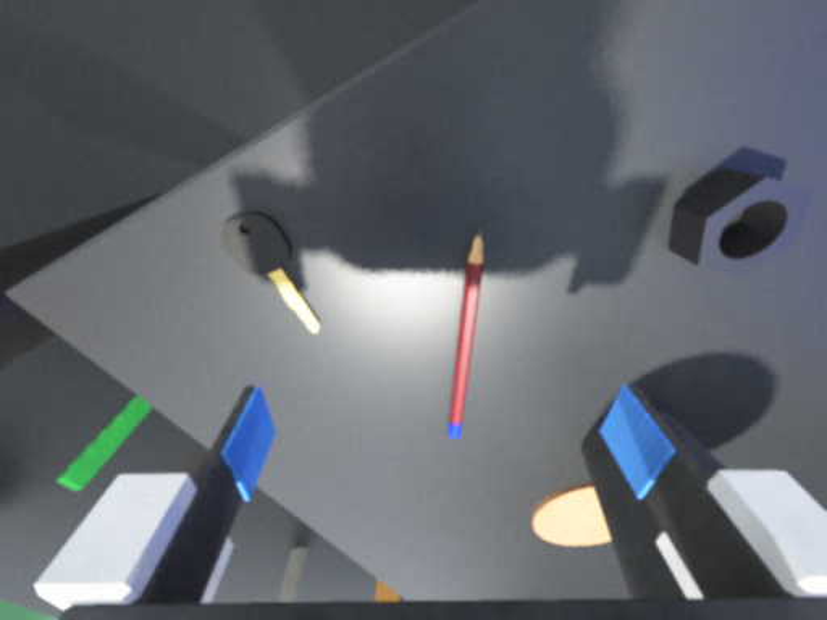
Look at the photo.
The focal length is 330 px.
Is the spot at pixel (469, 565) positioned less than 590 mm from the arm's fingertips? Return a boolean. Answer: True
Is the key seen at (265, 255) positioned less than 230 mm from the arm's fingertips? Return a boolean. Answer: True
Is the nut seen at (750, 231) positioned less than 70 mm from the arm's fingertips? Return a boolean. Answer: False
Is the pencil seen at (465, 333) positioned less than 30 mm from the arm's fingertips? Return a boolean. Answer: False
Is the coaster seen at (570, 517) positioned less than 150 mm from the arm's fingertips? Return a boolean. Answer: False
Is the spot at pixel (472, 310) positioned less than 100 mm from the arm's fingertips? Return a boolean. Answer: True
